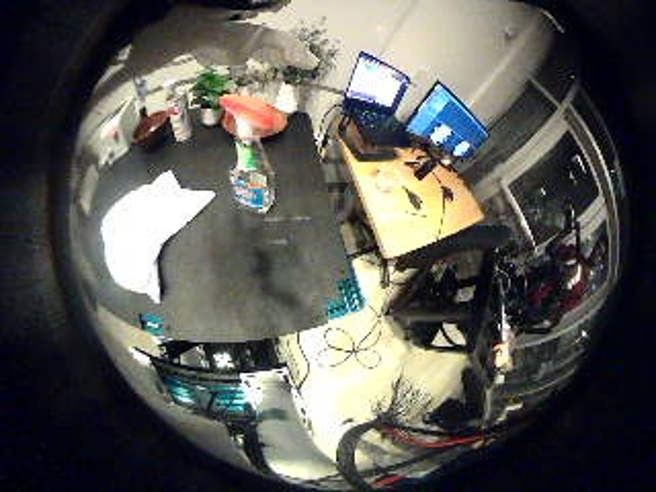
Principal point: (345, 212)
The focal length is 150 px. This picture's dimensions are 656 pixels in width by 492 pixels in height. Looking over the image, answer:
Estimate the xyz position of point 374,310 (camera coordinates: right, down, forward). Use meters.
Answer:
(0.216, 0.859, 1.139)

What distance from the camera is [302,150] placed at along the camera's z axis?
0.556m

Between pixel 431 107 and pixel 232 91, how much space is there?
1030mm

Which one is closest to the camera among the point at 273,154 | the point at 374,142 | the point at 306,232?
the point at 306,232

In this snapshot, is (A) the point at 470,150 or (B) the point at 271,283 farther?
(A) the point at 470,150

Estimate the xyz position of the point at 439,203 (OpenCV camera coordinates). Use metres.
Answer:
(0.532, -0.026, 0.819)

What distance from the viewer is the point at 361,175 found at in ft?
2.100

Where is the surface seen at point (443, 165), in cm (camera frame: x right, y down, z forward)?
(85.4, -38.8, 121.6)

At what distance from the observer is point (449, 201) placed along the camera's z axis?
910 mm

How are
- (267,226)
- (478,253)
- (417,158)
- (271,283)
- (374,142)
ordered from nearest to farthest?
(271,283) < (267,226) < (374,142) < (417,158) < (478,253)

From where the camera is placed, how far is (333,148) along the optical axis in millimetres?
1030

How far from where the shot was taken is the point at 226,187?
0.363m

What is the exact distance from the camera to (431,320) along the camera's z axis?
70.7cm

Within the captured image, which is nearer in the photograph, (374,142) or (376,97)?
(374,142)

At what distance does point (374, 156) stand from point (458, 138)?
878mm

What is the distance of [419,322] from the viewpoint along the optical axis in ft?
3.175

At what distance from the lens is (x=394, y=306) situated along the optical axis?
3.713ft

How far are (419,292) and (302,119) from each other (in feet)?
4.800

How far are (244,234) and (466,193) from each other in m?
1.567

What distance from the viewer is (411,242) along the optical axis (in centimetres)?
56.2

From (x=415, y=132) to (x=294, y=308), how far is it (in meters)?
1.103

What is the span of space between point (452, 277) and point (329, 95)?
1906 mm

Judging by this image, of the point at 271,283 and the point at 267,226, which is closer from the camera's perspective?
the point at 271,283
